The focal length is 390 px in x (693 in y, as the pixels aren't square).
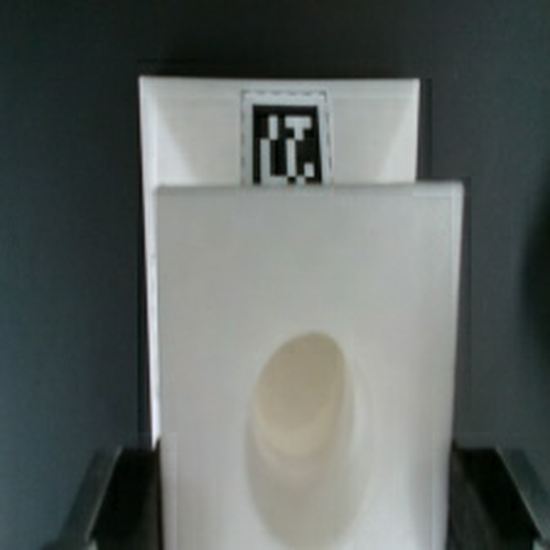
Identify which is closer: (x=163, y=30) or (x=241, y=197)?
(x=241, y=197)

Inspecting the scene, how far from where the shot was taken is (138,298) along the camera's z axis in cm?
13.2

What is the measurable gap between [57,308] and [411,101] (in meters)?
0.117

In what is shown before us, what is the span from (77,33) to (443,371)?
0.118 metres

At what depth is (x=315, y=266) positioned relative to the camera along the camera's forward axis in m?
0.065

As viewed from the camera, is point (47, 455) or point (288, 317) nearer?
point (288, 317)

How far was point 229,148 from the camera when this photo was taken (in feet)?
0.325

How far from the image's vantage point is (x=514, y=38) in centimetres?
13.3

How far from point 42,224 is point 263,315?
9.7 centimetres

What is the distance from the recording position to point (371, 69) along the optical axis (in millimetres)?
130

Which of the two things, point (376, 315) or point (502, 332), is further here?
point (502, 332)

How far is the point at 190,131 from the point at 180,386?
0.047 meters

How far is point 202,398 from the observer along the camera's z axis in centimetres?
6.6

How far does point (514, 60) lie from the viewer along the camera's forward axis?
134 millimetres

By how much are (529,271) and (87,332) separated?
15.7cm

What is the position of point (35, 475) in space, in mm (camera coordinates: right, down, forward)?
(-84, 40, 135)

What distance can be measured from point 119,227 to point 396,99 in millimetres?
90

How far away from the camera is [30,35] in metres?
0.120

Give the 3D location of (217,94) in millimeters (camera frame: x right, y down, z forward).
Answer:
(-16, -25, 98)

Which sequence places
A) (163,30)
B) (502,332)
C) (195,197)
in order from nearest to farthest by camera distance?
(195,197) → (163,30) → (502,332)

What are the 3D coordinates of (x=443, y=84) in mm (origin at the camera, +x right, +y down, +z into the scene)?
(56, -36, 133)

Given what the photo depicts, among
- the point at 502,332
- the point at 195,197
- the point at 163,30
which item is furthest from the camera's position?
the point at 502,332

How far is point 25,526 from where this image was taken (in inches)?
5.37
